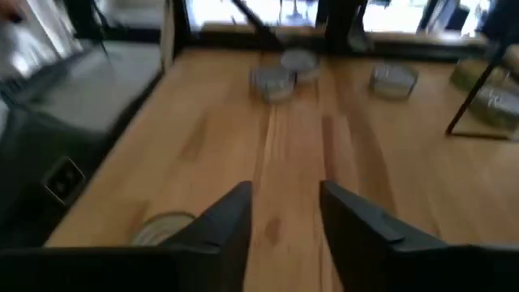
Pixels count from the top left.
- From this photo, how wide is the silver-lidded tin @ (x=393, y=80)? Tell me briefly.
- 0.075 m wide.
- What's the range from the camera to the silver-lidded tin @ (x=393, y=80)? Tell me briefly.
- Looks like 0.477 m.
